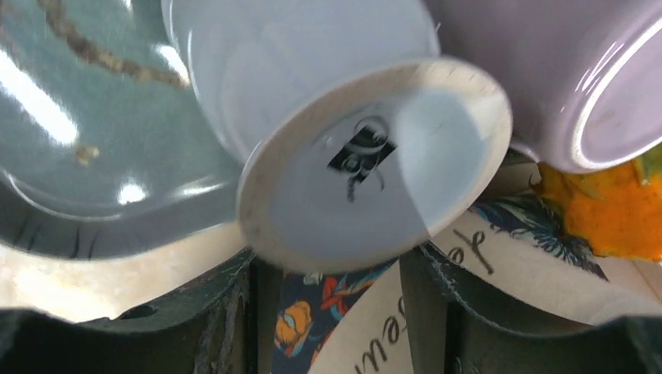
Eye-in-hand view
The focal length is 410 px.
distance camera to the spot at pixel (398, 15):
9.4 centimeters
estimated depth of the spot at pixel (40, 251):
18.3 centimeters
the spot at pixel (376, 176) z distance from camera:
10.1 centimeters
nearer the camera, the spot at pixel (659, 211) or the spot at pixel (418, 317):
the spot at pixel (418, 317)
